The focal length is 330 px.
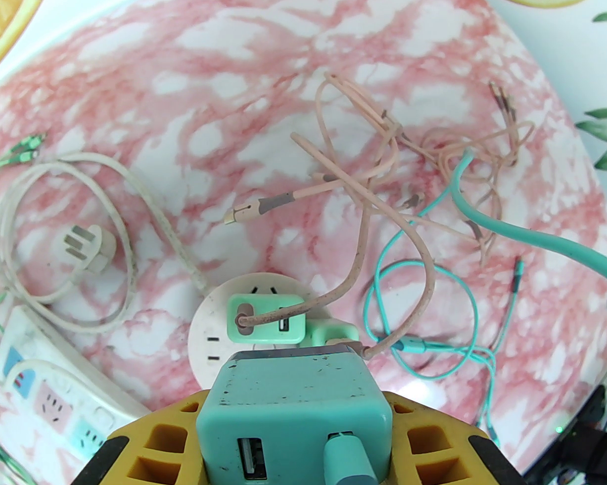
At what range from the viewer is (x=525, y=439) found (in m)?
0.253

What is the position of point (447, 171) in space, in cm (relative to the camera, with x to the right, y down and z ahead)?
(13.1, -6.4, 27.8)

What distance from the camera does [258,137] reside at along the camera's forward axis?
25.7 cm

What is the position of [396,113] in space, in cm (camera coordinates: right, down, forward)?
(8.6, -11.7, 28.0)

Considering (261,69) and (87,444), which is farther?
(261,69)

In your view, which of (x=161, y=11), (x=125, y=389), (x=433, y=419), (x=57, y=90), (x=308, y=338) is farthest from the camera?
(x=161, y=11)

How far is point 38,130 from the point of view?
9.02 inches

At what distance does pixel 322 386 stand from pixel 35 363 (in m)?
0.238

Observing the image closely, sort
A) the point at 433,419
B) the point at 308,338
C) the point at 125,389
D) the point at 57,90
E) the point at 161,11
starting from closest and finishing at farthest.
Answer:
the point at 433,419 → the point at 308,338 → the point at 125,389 → the point at 57,90 → the point at 161,11

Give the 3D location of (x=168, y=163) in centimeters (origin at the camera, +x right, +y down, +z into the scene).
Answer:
(-10.6, -6.2, 24.4)

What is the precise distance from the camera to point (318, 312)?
21.0 centimetres

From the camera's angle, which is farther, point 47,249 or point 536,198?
point 536,198

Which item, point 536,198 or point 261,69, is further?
point 536,198

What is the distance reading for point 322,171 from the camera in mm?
261

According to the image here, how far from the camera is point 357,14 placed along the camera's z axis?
0.973 ft

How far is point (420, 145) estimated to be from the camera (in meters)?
0.279

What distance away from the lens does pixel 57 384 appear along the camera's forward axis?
0.176 meters

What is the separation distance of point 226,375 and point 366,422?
36 millimetres

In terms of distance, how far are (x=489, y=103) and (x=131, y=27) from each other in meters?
0.400

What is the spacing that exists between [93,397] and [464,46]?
510 mm

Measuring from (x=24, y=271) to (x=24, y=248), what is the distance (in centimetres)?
2.0

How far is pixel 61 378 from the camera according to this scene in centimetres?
17.8

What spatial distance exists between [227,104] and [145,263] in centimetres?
14.6
